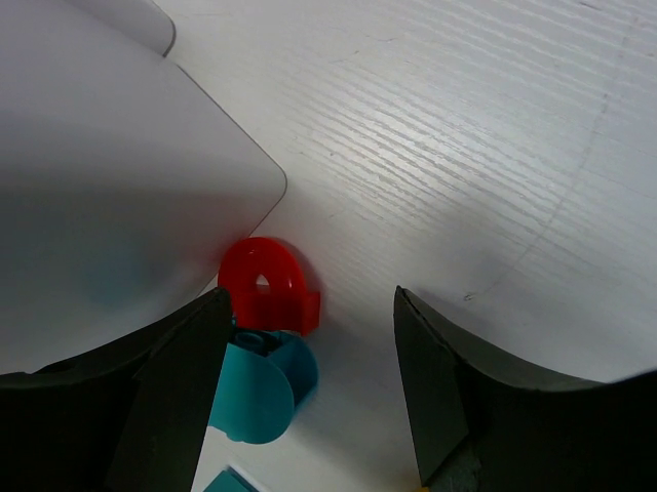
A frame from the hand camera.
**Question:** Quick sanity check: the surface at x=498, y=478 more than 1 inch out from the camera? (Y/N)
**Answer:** Y

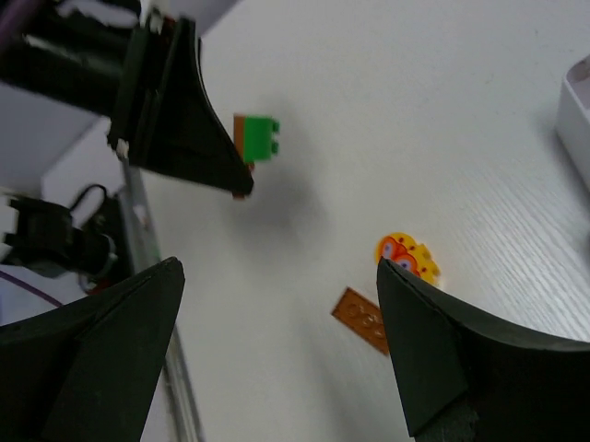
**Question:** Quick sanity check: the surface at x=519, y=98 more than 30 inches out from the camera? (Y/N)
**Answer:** N

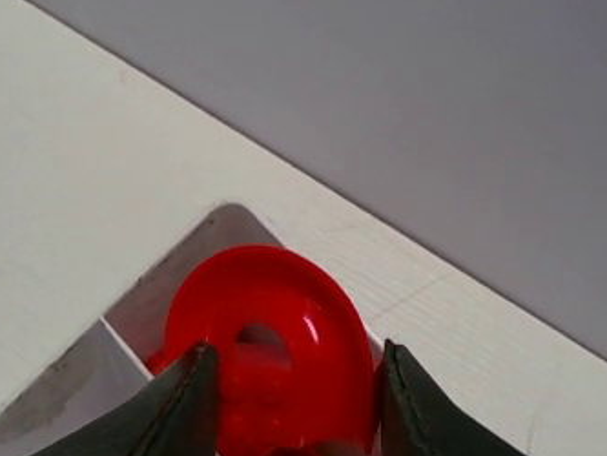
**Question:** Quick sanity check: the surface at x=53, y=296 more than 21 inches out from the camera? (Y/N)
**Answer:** N

